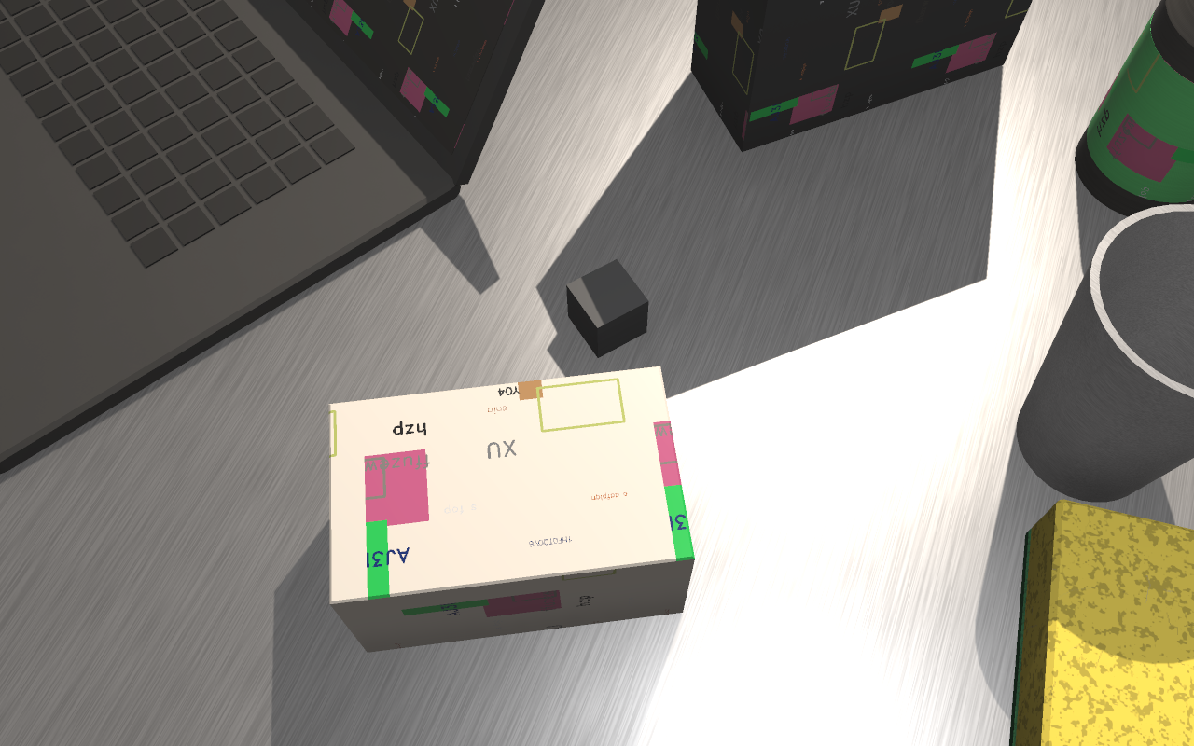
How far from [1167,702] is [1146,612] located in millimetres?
31

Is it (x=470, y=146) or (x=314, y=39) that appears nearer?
(x=470, y=146)

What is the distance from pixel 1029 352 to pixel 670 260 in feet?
0.540

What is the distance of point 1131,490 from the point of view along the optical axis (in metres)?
0.420

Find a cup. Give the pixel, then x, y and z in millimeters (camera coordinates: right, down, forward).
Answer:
(1100, 385), at (173, 4, 364)

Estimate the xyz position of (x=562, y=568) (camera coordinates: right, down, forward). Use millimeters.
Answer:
(-11, 65, 355)

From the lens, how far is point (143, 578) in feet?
1.381

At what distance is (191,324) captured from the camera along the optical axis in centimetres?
46.4

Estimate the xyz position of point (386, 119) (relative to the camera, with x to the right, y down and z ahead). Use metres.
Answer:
(-0.103, -0.124, 0.520)

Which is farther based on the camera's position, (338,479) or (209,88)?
(209,88)

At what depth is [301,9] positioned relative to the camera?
1.815 ft

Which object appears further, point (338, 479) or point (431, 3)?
point (431, 3)

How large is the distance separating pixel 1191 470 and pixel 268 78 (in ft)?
1.518

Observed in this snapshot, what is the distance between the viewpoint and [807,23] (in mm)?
463

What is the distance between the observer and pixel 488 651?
1.332ft

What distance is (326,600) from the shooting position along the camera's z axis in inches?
16.39

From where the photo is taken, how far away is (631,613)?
0.404m

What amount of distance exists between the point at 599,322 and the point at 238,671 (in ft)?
0.648
